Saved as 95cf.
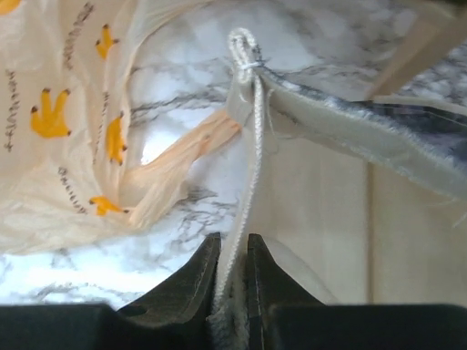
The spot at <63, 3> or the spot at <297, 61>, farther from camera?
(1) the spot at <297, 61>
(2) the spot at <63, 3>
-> 1
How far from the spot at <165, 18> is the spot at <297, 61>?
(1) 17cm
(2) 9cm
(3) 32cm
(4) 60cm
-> 1
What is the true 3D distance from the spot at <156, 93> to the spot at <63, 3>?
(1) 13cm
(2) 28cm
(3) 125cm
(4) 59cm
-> 1
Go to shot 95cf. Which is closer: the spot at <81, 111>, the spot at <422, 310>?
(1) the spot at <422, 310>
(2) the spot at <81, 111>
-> 1
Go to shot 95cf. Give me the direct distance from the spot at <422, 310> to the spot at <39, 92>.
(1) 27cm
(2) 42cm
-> 2
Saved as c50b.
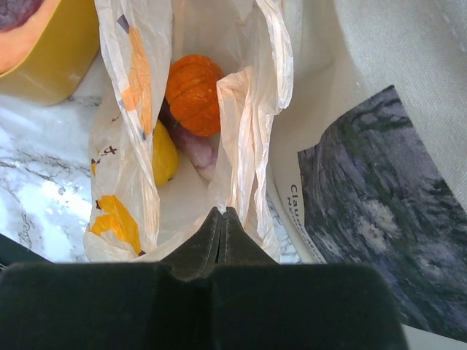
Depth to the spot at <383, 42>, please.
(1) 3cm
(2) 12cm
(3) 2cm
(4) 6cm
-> 2
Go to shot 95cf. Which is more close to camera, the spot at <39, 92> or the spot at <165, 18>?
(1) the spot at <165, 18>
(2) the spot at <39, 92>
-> 2
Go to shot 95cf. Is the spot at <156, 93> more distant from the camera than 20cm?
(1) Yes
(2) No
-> 1
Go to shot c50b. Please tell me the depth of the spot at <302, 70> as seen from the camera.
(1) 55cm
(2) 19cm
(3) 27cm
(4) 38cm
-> 2
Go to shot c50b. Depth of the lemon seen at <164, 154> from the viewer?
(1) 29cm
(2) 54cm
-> 1
